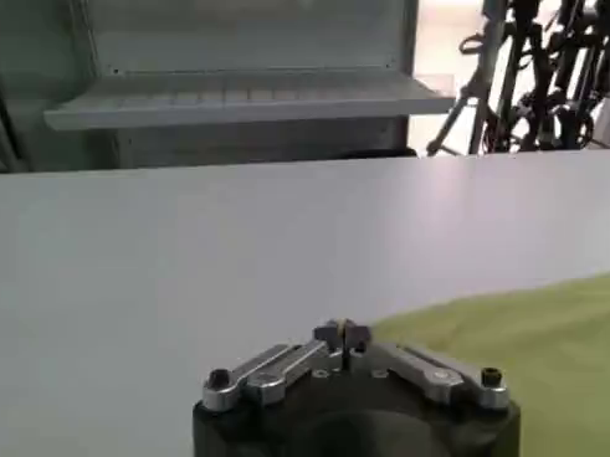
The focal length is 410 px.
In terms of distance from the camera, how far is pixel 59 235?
32.3cm

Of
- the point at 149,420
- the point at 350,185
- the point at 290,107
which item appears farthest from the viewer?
the point at 290,107

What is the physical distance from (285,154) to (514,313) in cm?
111.1

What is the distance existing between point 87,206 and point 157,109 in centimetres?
58.2

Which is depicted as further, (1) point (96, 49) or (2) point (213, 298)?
(1) point (96, 49)

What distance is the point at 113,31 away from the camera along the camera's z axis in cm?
110.9

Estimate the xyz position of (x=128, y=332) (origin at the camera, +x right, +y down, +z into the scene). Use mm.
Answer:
(-99, 59, 233)

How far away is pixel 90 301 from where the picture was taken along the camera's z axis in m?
0.26

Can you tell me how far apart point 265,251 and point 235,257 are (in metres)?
0.02

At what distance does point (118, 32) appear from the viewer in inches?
43.81

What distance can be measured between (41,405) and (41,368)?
0.081ft

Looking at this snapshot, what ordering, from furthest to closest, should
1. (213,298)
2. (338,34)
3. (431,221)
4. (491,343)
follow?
1. (338,34)
2. (431,221)
3. (213,298)
4. (491,343)

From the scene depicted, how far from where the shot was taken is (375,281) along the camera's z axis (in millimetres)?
269

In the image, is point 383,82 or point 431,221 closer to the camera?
point 431,221

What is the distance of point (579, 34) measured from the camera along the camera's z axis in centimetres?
105.2

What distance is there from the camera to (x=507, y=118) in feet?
3.66

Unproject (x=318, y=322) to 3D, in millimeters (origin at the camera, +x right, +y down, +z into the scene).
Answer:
(8, 55, 238)

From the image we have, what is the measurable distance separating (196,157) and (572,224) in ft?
3.63

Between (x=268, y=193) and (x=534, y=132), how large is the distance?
39.93 inches

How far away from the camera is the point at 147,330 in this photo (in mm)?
234

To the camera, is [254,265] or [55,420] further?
[254,265]

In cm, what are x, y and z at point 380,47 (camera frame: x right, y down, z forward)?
(22.8, -54.1, 122.4)

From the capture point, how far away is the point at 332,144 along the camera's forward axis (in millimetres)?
1302
